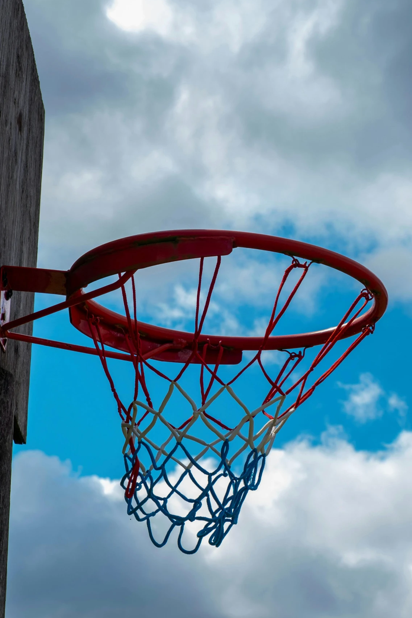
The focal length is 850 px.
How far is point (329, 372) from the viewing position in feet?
12.0

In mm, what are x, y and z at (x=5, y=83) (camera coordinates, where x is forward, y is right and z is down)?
(3396, -807, -911)

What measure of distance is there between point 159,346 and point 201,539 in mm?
915

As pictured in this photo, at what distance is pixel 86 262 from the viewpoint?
10.4 ft

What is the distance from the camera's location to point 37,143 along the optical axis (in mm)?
4080

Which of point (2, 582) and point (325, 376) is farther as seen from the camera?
point (325, 376)

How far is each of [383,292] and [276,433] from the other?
75 centimetres

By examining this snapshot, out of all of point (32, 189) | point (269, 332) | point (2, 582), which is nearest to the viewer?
point (2, 582)

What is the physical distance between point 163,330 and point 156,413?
0.67 meters

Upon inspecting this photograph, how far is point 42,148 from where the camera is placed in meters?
4.24

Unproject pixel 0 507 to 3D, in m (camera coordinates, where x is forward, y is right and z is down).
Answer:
(2.89, -0.69, 0.67)

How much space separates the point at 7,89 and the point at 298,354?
1.70m

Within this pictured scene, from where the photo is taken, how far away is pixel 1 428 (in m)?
2.99

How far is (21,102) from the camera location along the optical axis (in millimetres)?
3687

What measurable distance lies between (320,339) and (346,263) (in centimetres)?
65

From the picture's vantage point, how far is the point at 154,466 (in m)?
3.29

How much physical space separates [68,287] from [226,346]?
36.4 inches

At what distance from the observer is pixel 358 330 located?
375 cm

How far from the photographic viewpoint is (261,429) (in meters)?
3.46

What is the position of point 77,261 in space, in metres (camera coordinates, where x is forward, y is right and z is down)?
(3.23, -0.49, -0.18)

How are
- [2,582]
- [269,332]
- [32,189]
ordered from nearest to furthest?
[2,582]
[269,332]
[32,189]

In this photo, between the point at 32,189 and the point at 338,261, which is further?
the point at 32,189
